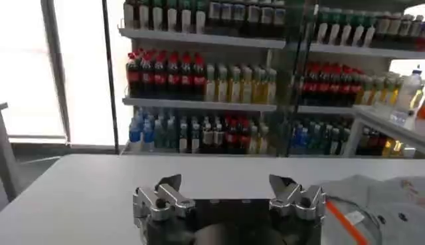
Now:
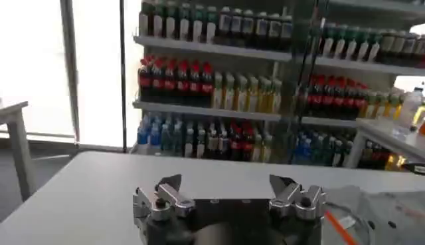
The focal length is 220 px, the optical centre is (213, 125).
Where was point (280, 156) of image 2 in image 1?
[277, 147]
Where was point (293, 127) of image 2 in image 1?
[290, 117]
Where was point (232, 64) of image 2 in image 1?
[224, 54]
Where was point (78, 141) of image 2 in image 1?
[69, 141]
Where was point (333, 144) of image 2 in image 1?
[329, 132]
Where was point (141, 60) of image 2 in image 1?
[129, 54]
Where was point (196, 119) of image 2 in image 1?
[189, 113]
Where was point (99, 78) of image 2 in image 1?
[87, 75]
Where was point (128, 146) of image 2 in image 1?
[120, 144]
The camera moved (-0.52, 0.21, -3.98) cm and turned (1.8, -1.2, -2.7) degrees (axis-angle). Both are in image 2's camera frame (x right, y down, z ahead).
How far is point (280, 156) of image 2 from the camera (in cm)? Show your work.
Same point in image 1: (277, 147)
Lens distortion: small
Without the rotation = (277, 147) rotated by (-1.8, 1.2, 2.7) degrees = (281, 157)
Shift in x = 281 − 280 = 1 px, too small to triangulate
Depth ≈ 135.5 cm
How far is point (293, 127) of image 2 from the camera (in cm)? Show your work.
Same point in image 1: (290, 117)
Lens distortion: small
Without the rotation = (290, 117) rotated by (-1.8, 1.2, 2.7) degrees = (295, 128)
Shift in x = 295 − 293 = 2 px, too small to triangulate
Depth ≈ 127.0 cm
